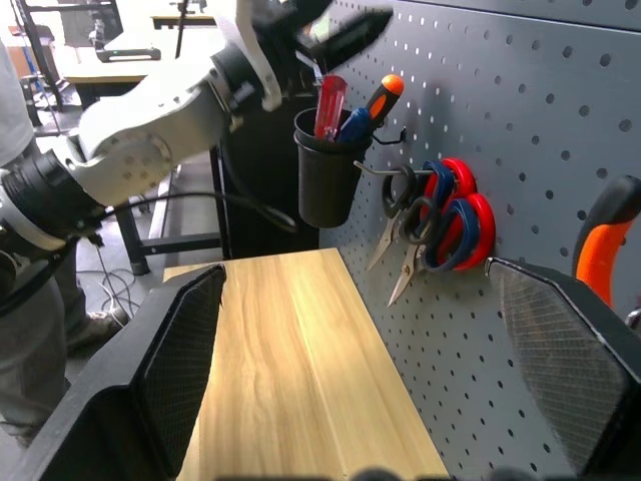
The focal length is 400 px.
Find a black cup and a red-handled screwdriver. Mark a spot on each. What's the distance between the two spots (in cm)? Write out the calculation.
Black cup: at (327, 170), depth ~ 38.2 cm
Red-handled screwdriver: at (331, 105), depth ~ 34.0 cm
Offset in the image plane ~ 4.9 cm
Depth offset = 38.2 - 34.0 = 4.2 cm
Distance = sqrt(offset in the image plane**2 + depth offset**2) = sqrt(4.9**2 + 4.2**2) = 6.5 cm
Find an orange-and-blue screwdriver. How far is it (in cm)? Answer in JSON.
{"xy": [374, 101], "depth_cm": 35.0}
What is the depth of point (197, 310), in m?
0.09
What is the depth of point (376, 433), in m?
0.40
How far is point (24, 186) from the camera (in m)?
0.28
